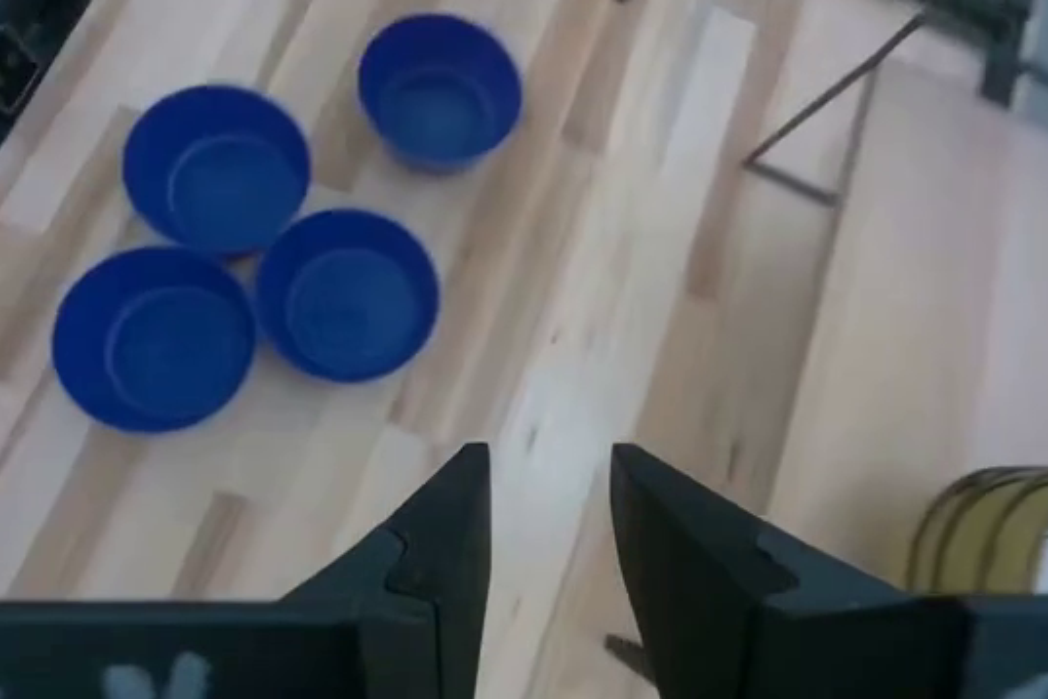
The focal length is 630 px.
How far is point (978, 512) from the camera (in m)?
0.251
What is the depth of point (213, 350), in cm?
42.6
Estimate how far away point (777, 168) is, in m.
0.531
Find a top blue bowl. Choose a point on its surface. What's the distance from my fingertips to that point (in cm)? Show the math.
Where the fingertips would meet: pixel (551, 463), depth ≈ 10.9 cm
Top blue bowl: pixel (438, 71), depth ≈ 49.4 cm
Forward = object depth - fingertip depth = 49.4 - 10.9 = 38.5 cm
Right of the fingertips ≈ -5.1 cm
Down from the fingertips ≈ -24.1 cm
Straight-line distance = √(forward² + right² + down²) = √(38.5² + (-5.1)² + (-24.1)²) = 45.7 cm
